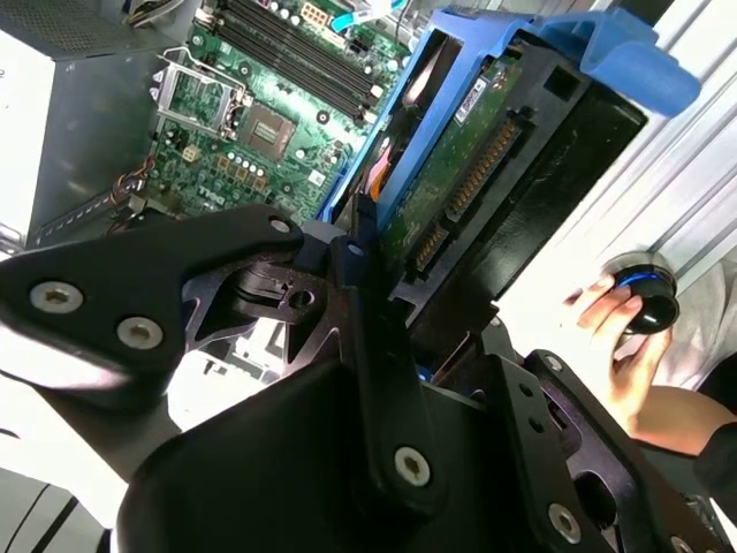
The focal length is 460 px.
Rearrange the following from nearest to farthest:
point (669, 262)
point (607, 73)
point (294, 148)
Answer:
point (607, 73) → point (294, 148) → point (669, 262)

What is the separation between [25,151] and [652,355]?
532mm

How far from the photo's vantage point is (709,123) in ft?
1.217

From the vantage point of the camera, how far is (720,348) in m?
0.674

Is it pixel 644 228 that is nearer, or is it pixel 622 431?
pixel 622 431

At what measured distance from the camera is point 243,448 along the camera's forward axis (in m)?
0.063

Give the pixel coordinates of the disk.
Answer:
[484,161]

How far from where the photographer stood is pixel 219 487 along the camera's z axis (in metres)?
0.057

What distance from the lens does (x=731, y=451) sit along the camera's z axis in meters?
0.564

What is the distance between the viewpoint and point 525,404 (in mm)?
93

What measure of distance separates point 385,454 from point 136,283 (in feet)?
0.158

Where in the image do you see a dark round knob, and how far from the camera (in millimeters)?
(645,304), 402 millimeters

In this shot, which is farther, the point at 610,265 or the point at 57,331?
the point at 610,265

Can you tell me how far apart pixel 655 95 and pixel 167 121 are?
0.409m

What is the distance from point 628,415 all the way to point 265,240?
0.494 m

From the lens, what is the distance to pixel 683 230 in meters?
0.417

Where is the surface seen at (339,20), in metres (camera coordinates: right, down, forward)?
(-0.019, -0.174, 0.309)

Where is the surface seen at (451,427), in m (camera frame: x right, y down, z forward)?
(0.016, 0.029, 0.086)

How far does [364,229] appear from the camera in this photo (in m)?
0.138
